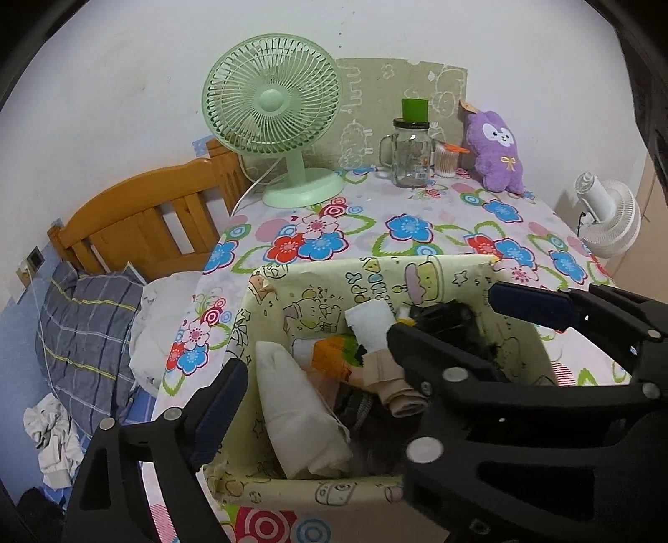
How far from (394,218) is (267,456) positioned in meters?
0.37

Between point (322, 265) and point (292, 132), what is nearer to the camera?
point (322, 265)

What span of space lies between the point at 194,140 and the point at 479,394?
69.0 cm

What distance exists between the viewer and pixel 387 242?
35.2cm

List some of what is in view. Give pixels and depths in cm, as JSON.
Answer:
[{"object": "folded white cloth", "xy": [296, 414], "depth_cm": 11.8}]

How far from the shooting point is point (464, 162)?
0.53 m

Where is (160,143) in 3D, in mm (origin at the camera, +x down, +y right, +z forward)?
(-378, -450, 457)

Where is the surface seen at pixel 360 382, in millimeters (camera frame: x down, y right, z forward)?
(59, 16, 160)

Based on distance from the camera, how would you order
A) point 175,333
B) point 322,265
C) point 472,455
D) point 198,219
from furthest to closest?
point 198,219, point 175,333, point 322,265, point 472,455

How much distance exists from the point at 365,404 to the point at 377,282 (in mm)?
88

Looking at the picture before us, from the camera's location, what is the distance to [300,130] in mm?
330

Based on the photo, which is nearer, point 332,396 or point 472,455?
point 472,455

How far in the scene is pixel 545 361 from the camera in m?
0.11

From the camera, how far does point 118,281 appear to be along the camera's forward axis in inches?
23.62

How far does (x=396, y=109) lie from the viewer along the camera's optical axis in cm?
46.8

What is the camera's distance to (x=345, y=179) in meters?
0.53

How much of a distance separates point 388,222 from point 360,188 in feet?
0.47

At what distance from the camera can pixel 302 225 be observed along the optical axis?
40.6 centimetres
